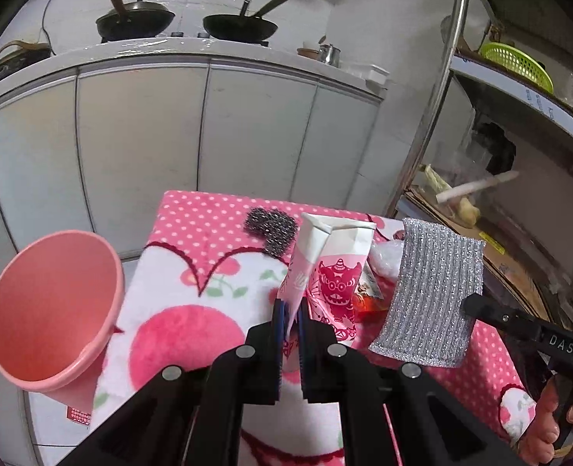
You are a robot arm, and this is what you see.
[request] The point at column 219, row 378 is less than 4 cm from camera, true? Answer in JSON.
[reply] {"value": false}
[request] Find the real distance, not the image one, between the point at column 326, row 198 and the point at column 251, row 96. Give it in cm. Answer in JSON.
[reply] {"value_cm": 63.3}
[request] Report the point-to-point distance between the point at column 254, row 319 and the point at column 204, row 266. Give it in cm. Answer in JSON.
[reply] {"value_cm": 8.4}
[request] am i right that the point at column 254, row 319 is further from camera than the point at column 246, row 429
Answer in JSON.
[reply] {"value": true}
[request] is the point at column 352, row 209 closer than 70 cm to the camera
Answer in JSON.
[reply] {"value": false}
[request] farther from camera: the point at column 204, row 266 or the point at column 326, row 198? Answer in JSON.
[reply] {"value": "point at column 326, row 198"}
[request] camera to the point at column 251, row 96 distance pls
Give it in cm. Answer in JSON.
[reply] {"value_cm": 66.4}
